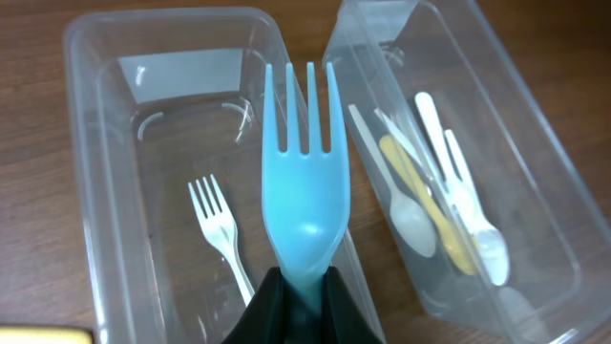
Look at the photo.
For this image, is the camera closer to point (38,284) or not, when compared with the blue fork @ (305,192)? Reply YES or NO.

NO

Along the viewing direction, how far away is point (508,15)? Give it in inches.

18.4 inches

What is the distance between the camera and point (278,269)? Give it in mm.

89 millimetres

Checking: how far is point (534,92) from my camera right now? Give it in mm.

424 millimetres

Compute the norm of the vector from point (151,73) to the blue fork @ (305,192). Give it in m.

0.208 metres

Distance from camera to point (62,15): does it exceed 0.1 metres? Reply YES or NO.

YES

